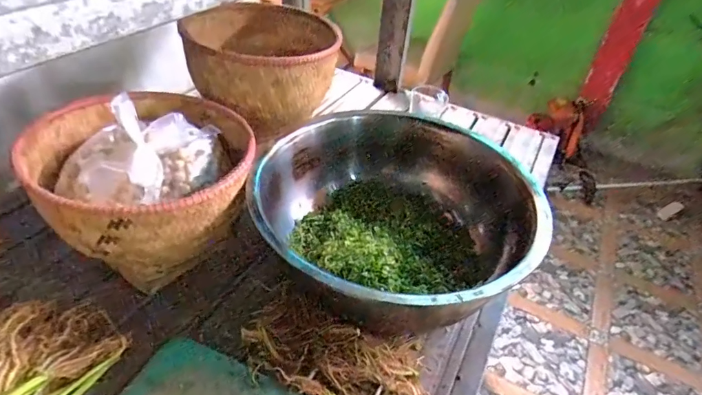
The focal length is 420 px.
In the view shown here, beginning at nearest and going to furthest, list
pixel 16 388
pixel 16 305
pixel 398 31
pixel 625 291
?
pixel 16 388, pixel 16 305, pixel 398 31, pixel 625 291

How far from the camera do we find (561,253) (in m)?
2.172

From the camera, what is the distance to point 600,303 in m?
1.841

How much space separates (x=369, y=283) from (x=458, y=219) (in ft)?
0.633

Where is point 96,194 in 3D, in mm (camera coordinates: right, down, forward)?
(-288, -4, 480)

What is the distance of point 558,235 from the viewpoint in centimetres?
226.0

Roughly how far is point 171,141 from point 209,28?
305 millimetres

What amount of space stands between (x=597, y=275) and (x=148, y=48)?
2.025m

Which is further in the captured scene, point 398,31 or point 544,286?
point 544,286

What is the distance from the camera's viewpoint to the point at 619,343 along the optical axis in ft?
5.580

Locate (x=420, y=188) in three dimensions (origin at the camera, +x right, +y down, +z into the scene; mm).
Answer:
(115, -14, 697)

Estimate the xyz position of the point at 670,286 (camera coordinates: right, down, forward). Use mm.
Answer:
(1605, 447, 2124)

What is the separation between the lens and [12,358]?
462 millimetres

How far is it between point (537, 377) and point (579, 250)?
0.853 meters

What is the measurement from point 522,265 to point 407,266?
161mm

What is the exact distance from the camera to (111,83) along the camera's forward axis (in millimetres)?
840

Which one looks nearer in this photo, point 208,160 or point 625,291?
point 208,160

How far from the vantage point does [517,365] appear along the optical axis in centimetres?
153.0

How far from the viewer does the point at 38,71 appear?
0.722 meters

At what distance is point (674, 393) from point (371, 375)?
1715mm

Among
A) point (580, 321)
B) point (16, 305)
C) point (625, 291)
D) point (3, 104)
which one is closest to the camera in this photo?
point (16, 305)

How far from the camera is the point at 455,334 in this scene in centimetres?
55.1

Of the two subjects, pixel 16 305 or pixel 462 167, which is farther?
pixel 462 167
